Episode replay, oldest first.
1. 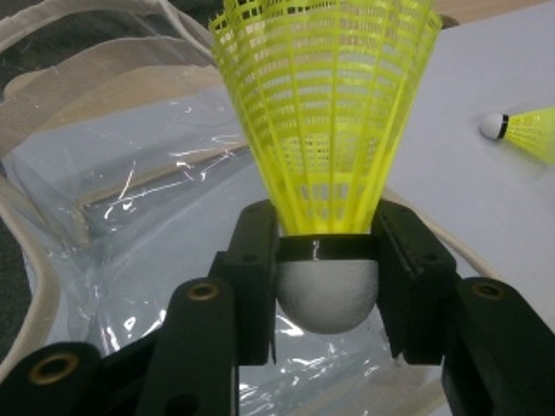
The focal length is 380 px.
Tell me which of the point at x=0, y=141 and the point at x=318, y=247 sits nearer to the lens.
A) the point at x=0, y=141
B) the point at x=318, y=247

B

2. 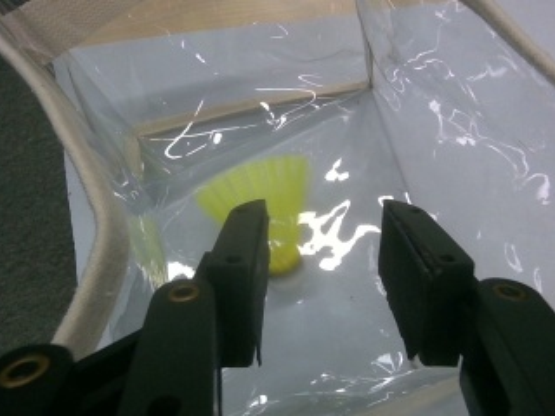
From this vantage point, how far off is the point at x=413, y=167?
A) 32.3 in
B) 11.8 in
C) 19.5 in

B

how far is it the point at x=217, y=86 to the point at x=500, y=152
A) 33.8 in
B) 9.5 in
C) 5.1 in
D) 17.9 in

B

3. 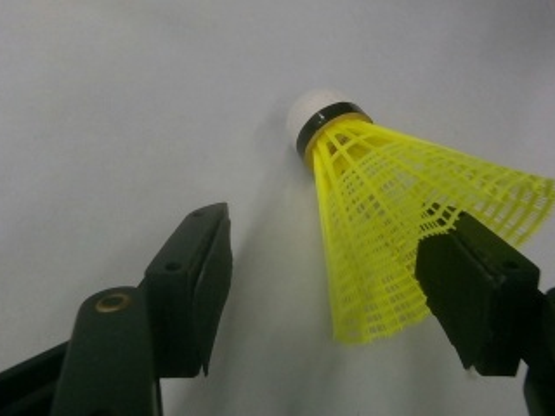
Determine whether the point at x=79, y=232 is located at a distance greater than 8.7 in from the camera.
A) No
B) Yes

A

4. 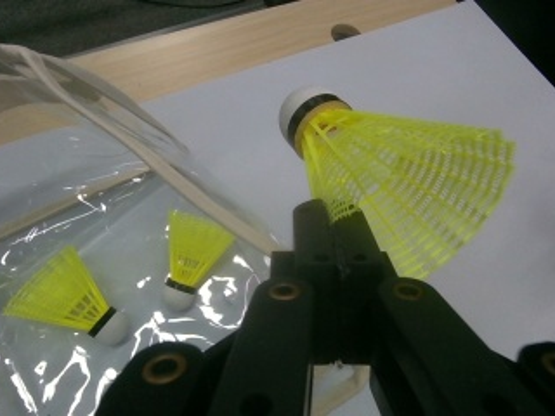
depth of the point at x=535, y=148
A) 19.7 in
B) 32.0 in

A

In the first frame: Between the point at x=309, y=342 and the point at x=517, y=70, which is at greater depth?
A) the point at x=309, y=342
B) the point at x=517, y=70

B

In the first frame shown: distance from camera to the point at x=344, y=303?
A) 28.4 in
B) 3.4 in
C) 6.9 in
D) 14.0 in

B

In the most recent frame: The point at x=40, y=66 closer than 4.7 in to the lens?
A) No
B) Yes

A

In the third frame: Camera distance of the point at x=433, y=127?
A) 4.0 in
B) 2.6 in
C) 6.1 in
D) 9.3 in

C

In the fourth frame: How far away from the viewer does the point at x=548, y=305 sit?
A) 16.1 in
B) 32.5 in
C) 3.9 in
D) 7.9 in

A

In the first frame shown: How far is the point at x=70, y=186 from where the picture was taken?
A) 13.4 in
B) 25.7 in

A

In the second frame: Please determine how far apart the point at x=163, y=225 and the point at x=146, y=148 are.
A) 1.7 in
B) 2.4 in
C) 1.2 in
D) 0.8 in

B

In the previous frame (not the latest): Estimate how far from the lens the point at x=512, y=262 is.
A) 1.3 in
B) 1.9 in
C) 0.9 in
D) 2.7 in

D

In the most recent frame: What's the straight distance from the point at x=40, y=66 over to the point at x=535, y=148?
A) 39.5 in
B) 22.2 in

B

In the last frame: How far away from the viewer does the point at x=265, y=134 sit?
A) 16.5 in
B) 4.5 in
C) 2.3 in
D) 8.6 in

A

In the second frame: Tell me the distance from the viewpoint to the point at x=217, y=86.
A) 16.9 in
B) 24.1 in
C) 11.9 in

C

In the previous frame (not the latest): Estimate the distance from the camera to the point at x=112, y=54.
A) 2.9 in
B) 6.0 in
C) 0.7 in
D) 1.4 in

B

